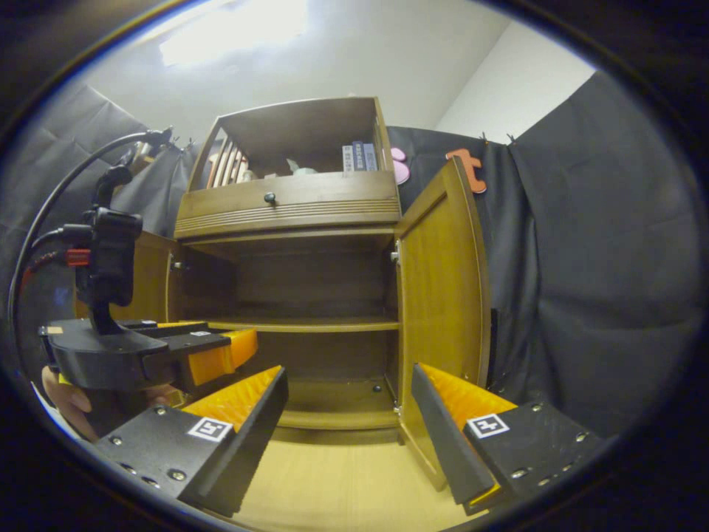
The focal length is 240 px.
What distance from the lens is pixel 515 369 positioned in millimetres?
795

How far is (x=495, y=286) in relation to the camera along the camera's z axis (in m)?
0.867

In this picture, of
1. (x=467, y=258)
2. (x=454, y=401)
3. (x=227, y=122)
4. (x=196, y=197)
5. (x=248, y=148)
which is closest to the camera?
(x=454, y=401)

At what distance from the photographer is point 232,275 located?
2.570ft

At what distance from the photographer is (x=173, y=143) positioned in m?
0.809

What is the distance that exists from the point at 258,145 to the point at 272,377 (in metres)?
1.030

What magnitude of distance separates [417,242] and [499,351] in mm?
823

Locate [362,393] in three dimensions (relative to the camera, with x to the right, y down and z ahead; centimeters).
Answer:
(2.8, 46.1, 65.6)

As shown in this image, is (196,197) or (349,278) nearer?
(196,197)

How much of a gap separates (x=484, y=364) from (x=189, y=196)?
2.314 feet

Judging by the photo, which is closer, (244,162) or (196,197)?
(196,197)

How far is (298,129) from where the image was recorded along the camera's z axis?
2.498 ft

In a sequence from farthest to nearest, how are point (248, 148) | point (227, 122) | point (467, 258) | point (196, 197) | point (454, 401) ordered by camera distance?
point (248, 148) → point (227, 122) → point (196, 197) → point (467, 258) → point (454, 401)

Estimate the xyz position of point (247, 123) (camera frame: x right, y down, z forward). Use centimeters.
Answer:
(-39.6, -61.3, 67.3)

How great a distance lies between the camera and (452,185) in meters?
0.229

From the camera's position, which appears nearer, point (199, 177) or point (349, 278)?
point (199, 177)

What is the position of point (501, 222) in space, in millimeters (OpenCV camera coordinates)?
(677, -230, 927)

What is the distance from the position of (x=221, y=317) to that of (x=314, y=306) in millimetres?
329

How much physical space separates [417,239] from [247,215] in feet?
1.208

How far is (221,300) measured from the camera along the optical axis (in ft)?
2.274

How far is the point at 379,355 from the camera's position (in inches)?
31.08

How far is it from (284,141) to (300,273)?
624 mm

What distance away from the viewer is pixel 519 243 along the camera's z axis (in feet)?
2.961
